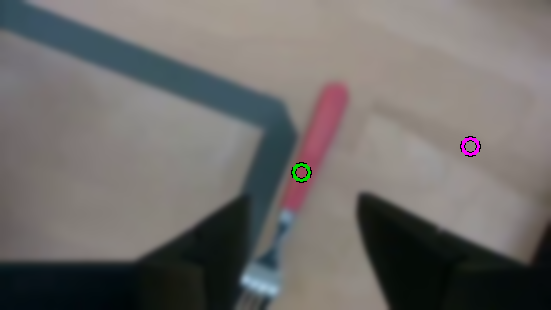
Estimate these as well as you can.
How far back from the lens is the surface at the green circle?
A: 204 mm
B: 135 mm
A: 204 mm

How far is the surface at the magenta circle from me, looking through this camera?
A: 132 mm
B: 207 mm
B: 207 mm

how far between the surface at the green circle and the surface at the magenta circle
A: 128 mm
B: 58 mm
A: 128 mm

